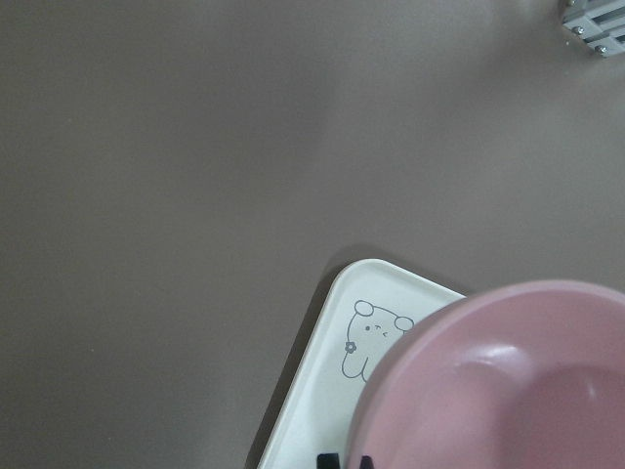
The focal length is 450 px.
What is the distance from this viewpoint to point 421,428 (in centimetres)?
19.9

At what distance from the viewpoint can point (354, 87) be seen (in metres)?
0.351

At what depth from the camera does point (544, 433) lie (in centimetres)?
20.3

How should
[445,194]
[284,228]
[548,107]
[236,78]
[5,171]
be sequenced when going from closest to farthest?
[5,171] → [236,78] → [284,228] → [445,194] → [548,107]

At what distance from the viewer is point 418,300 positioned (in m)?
0.389

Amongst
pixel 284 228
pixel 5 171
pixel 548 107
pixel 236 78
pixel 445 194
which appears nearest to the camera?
pixel 5 171

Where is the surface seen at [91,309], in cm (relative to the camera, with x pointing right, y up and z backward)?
(-14.8, -4.8, -30.4)

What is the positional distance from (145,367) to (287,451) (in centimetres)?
13.2

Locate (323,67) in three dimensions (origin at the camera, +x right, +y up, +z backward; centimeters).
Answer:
(0.8, 12.7, -34.1)

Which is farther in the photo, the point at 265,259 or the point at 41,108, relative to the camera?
the point at 265,259

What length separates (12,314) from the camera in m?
0.288

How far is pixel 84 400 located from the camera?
30.8 centimetres

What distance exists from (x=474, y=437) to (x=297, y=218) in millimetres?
195

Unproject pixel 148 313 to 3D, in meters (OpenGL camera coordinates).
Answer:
(-0.114, -0.053, -0.316)

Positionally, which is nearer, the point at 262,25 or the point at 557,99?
the point at 262,25

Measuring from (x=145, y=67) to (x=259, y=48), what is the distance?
0.080 m

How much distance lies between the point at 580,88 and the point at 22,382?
51.7 centimetres

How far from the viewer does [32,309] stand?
0.292m

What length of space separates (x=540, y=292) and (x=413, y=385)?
65 millimetres

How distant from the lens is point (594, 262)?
1.501 ft

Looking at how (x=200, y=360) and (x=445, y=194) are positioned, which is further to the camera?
(x=445, y=194)

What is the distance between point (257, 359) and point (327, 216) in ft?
0.400

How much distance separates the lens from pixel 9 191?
28.1cm
